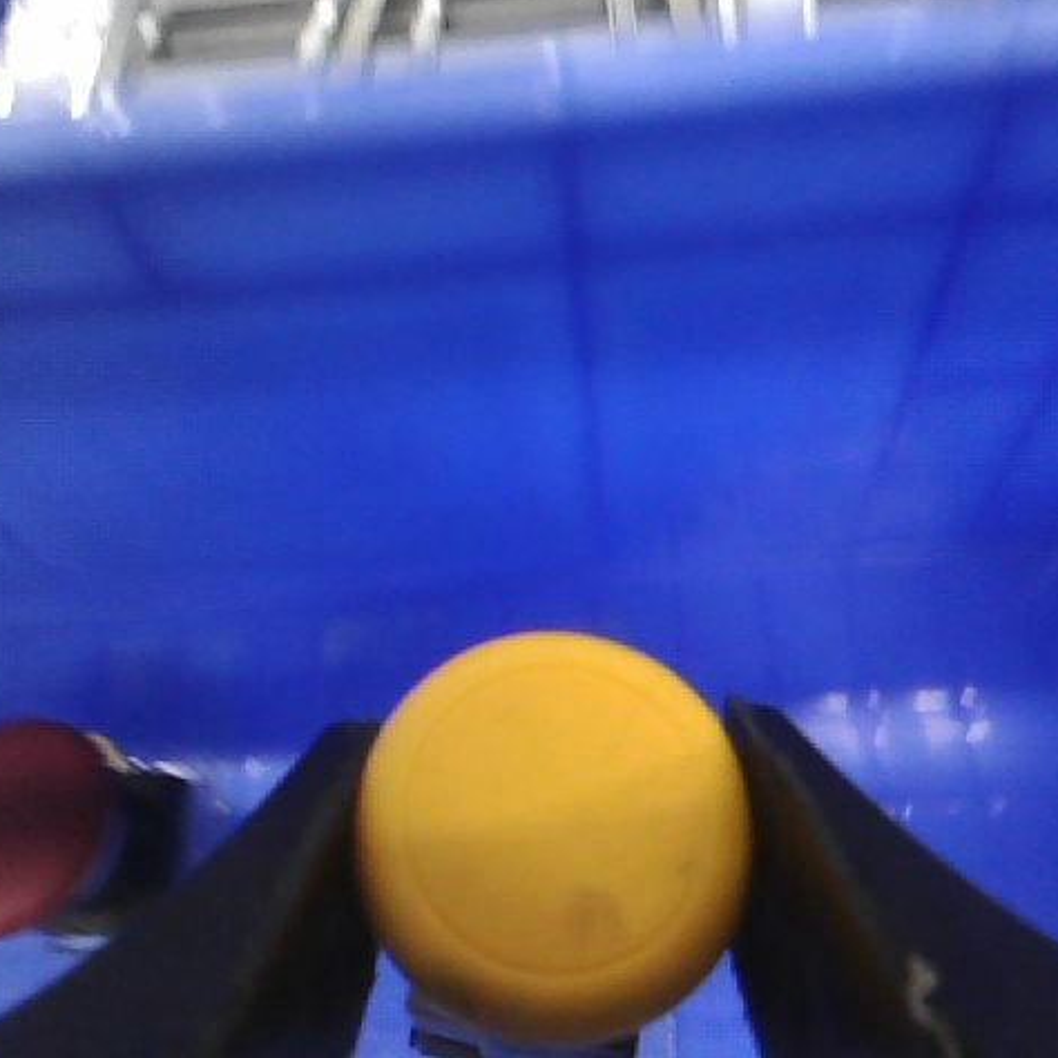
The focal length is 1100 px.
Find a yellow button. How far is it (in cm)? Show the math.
Pixel: (554, 824)
Edges: (358, 838), (748, 838)
Apparent size = 748 - 358 = 390 px
Real size: about 3.6 cm
Depth = focal length * real size / apparent size = 1100 * 3.6 / 390 = 10.2 cm
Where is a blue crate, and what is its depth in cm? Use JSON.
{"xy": [813, 371], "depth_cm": 22.4}
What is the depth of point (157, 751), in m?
0.284
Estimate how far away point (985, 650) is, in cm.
27.7
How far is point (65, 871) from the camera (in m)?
0.198
